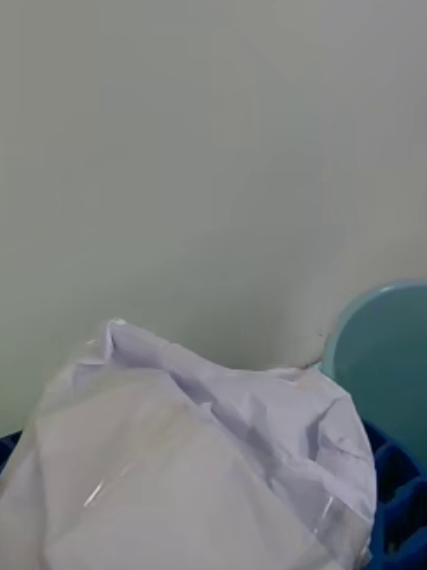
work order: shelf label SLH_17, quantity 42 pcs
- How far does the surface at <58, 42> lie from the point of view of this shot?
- 23.0 cm
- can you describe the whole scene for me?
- a crumpled white sheet or bag, with some shiny clear material on it, fills the lower part of the view. behind it on the right is a rounded teal object, and bits of a dark blue plastic item with openings show at the lower edges. the rest is a plain pale grey wall.
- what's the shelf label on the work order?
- the shelf label is SLH_17.
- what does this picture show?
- it shows a crumpled white paper or plastic item in front of a plain wall, with teal and blue plastic objects beside it.
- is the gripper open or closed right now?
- can't tell, since no gripper fingers are clearly visible in the photo.
